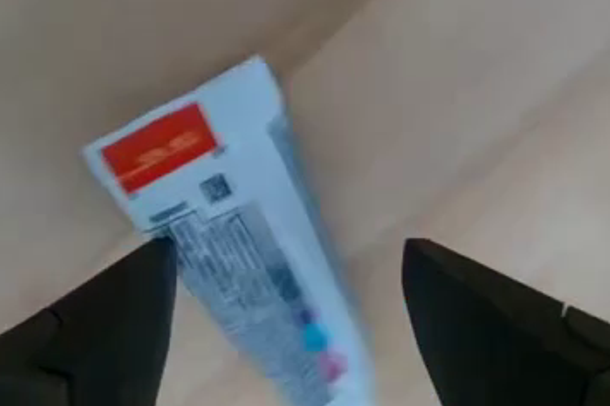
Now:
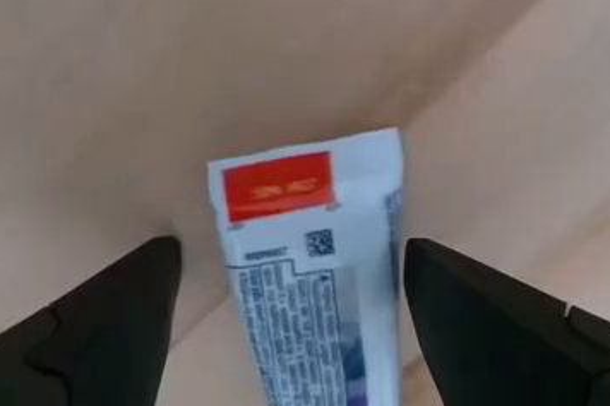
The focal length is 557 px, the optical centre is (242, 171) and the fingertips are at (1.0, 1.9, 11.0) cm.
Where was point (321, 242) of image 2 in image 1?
[216, 188]
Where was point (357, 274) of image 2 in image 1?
[262, 206]
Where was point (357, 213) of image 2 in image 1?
[244, 150]
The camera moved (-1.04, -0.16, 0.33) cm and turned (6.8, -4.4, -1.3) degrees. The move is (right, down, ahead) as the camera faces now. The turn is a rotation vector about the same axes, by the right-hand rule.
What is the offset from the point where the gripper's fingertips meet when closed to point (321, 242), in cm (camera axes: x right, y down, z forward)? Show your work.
In image 1: (216, 188)
Lens distortion: small
Without the rotation = (216, 188) rotated by (-6.8, 4.4, 1.3) degrees = (258, 255)
Shift in x = 258 - 321 = -63 px
Pixels from centre = 258 - 242 = 16 px
Depth = (focal length * move right - pixels from centre * move ahead) / shift = (557 * (-1.04) - 16 * 0.33) / (-63) = (-579.28 - 5.28) / (-63) = -584.56 / (-63) = 9.3 cm
Right of the camera = (x - centre x) * depth / focal length = (321 - 242) * 9.3 / 557 = 1.3 cm
Down from the camera = (y - centre y) * depth / focal length = (242 - 171) * 9.3 / 557 = 1.2 cm
From the fingertips = (right, down, depth) - fingertips = (1.3, 1.2, 9.3) - (1.0, 1.9, 11.0) = (0.3, -0.7, -1.7) cm
Between the fingers? maybe
